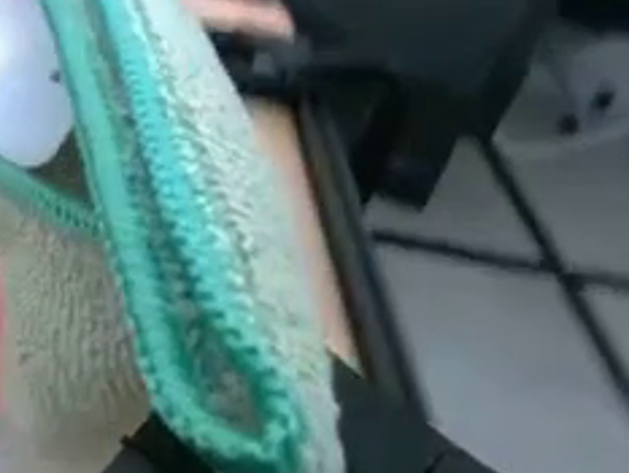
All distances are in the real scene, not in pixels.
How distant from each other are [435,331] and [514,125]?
1189mm

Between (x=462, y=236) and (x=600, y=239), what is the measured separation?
1.465ft

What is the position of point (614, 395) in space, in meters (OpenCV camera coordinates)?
(0.622, 0.337, 1.984)

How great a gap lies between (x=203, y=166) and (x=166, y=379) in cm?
2.4

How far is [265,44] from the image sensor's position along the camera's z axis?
66.1cm

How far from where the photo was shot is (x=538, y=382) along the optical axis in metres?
1.94

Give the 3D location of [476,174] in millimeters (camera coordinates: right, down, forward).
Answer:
(446, -179, 2596)

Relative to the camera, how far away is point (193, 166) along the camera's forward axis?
0.09m

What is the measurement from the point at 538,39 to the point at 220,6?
148.7 centimetres

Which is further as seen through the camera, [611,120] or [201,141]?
[611,120]

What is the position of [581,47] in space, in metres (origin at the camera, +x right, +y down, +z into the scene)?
(0.946, -0.688, 3.347)

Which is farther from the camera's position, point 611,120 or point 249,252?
point 611,120

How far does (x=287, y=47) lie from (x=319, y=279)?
0.24 meters

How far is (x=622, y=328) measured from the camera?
2.20 meters

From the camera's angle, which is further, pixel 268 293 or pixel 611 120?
pixel 611 120

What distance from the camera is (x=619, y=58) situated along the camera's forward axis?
11.225 feet

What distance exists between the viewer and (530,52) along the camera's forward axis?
6.843ft

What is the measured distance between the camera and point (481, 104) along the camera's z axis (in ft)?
6.69

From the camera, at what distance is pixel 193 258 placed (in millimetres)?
86

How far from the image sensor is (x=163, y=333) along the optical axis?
8.4 centimetres

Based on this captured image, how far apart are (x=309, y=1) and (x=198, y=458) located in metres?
2.07
